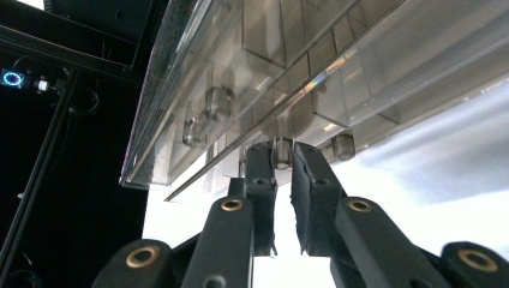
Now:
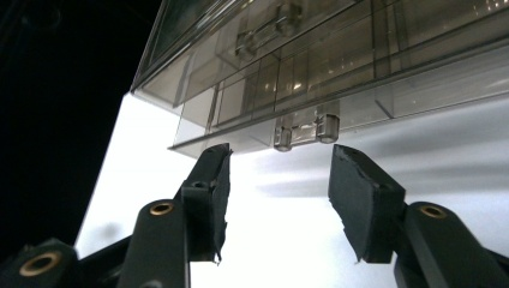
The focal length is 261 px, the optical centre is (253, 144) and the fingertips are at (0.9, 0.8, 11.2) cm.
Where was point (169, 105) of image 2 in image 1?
[162, 185]
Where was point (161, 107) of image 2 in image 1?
[155, 189]
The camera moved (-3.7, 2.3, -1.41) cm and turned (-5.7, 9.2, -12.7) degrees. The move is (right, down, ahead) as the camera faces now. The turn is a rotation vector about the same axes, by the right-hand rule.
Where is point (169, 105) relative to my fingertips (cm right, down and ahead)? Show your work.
Same point in image 1: (162, 185)
Lens distortion: small
With the camera's turn undone = (162, 185) rotated by (5.7, -9.2, 12.7) degrees = (108, 134)
Shift in x = 108 - 169 = -61 px
Pixels from centre = 108 - 253 = -145 px
Depth = (focal length * move right - pixels from centre * move ahead) / shift = (261 * (-3.7) - (-145) * (-1.41)) / (-61) = (-965.7 - 204.45) / (-61) = -1170.15 / (-61) = 19.2 cm
Right of the camera = (x - centre x) * depth / focal length = (169 - 253) * 19.2 / 261 = -6.2 cm
Down from the camera = (y - centre y) * depth / focal length = (105 - 144) * 19.2 / 261 = -2.9 cm
From the fingertips = (right, down, depth) - fingertips = (-6.2, -2.9, 19.2) - (0.9, 0.8, 11.2) = (-7.1, -3.7, 8.0) cm
If I closed now, would that point be between the fingertips? no
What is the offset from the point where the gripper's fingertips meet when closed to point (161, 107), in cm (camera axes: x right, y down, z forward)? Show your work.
Same point in image 1: (155, 189)
Lens distortion: small
With the camera's turn undone = (155, 189) rotated by (5.7, -9.2, 12.7) degrees = (100, 136)
Shift in x = 100 - 161 = -61 px
Pixels from centre = 100 - 253 = -153 px
Depth = (focal length * move right - pixels from centre * move ahead) / shift = (261 * (-3.7) - (-153) * (-1.41)) / (-61) = (-965.7 - 215.73) / (-61) = -1181.43 / (-61) = 19.4 cm
Right of the camera = (x - centre x) * depth / focal length = (161 - 253) * 19.4 / 261 = -6.8 cm
Down from the camera = (y - centre y) * depth / focal length = (107 - 144) * 19.4 / 261 = -2.8 cm
From the fingertips = (right, down, depth) - fingertips = (-6.8, -2.8, 19.4) - (0.9, 0.8, 11.2) = (-7.7, -3.6, 8.2) cm
If I closed now, would that point be between the fingertips? no
